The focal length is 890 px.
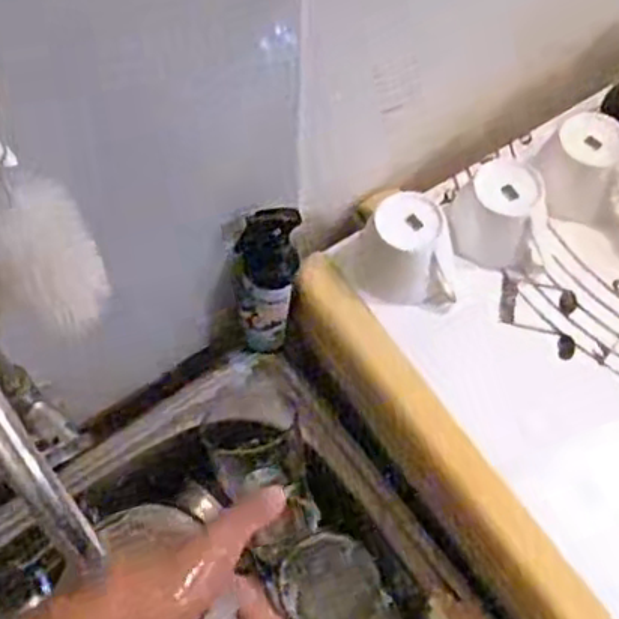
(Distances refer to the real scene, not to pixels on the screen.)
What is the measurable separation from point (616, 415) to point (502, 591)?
0.555ft

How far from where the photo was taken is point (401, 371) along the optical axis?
0.757 m

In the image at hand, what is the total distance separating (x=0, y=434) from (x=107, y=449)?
0.445 metres

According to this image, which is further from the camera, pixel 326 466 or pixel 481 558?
pixel 326 466

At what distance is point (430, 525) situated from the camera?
0.779 m

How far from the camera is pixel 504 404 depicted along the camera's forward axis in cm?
74.9

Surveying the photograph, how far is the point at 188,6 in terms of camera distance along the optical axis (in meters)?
0.876

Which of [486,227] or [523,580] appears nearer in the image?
[523,580]

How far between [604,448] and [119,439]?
0.419m

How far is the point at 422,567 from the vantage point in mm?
763

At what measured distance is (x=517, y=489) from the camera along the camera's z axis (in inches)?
28.99

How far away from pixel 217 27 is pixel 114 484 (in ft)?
1.490

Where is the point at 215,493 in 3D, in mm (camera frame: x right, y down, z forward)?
(-85, 166, 809)

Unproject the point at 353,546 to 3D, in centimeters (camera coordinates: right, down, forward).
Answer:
(3.8, 20.7, 79.3)

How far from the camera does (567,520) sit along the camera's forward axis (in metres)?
0.727

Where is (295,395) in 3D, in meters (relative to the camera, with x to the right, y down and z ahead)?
(-0.013, 0.078, 0.816)

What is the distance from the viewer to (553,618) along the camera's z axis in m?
0.681

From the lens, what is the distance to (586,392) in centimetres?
75.1

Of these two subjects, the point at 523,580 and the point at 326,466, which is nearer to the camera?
the point at 523,580

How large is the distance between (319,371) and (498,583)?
0.762ft

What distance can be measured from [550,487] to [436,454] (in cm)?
9.5
